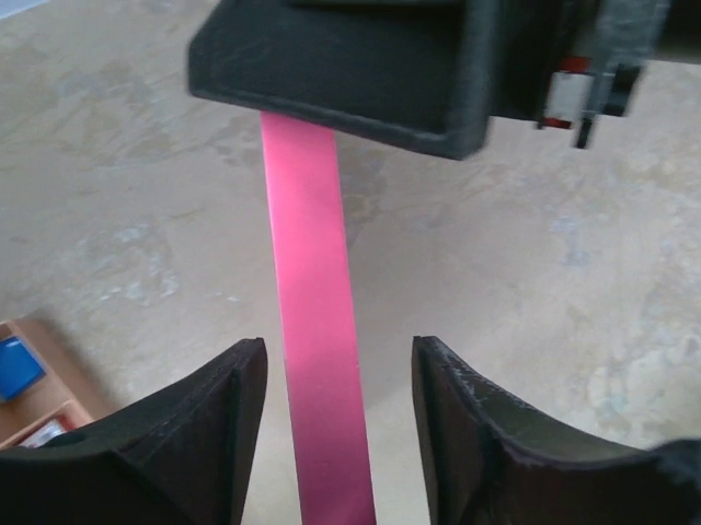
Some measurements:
How far do you reckon pixel (159,406) is from pixel (170,352)? (in centimetres) No need to be exact. Spell it out.
=> Thirty-seven centimetres
Estimate the distance from the camera to pixel (387,166). (in centimetres) No need to be exact. Spell it out.
=> Forty-seven centimetres
Which has the larger depth value, pixel (282,112) or pixel (174,301)?
=> Pixel (174,301)
Has pixel (170,352) got more than 27 centimetres of space between it and the camera? Answer yes or no.
=> Yes
Estimate how far from the lens pixel (257,410) is. (in centimetres) No need to be exact. Spell it out.
=> Thirteen centimetres
hey which is further back, pixel (159,406) or pixel (435,161)
=> Pixel (435,161)
